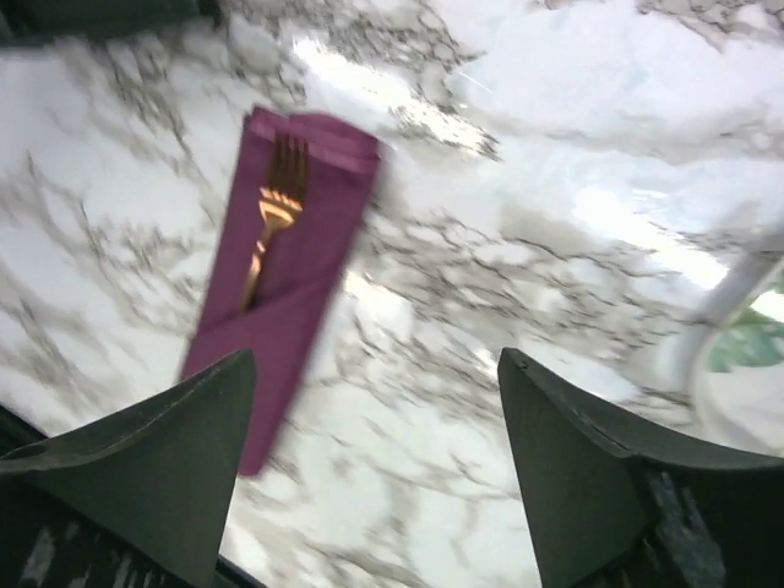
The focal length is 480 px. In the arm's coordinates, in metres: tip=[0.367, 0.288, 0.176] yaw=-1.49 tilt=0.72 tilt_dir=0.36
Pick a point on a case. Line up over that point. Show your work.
Case: at (294, 282)
Going straight down, the gripper lands at: (445, 282)
Error right in the picture ≈ -0.095 m
Error up in the picture ≈ 0.001 m
Picture right, in the arm's axes = (cos(yaw), sin(yaw)) = (cos(-1.49), sin(-1.49)) = (0.081, -0.997)
Picture up, in the arm's axes = (-sin(yaw), cos(yaw)) = (0.997, 0.081)
Move = error right · picture right + error up · picture up = -0.095 · (0.081, -0.997) + 0.001 · (0.997, 0.081) = (-0.007, 0.095) m
Target = tip + move = (0.367, 0.288) + (-0.007, 0.095) = (0.360, 0.383) m
Length of the move = √((-0.007)² + 0.095²) = 0.095 m
Lined up before the move (within 0.02 m)? 0.095 ≥ 0.02, so no
